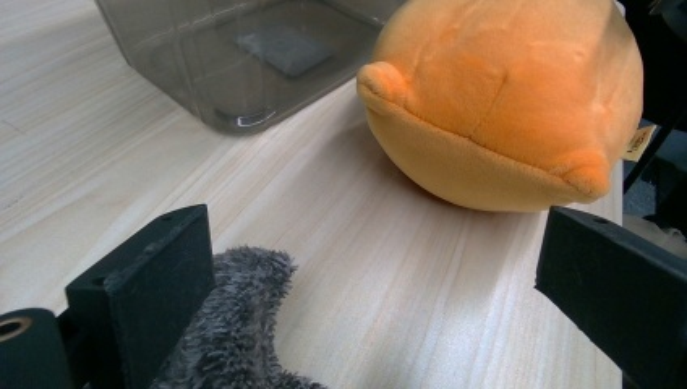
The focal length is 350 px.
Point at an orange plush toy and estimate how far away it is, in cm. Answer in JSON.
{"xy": [501, 98], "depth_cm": 13.2}
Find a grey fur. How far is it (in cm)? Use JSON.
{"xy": [235, 323], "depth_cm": 10.4}
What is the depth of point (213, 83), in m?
0.185
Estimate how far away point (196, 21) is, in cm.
15.8
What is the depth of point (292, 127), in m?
0.223
